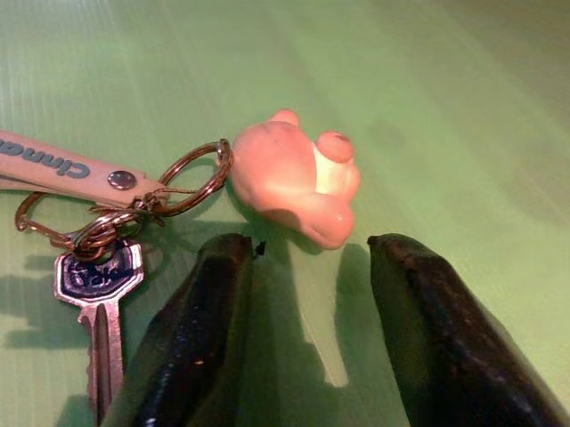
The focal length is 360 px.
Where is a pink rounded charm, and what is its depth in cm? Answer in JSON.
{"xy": [294, 178], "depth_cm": 10.6}
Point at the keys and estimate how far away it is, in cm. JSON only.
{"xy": [93, 258], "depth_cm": 9.7}
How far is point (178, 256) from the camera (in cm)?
10.6
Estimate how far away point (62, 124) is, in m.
0.121
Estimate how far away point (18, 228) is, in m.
0.100
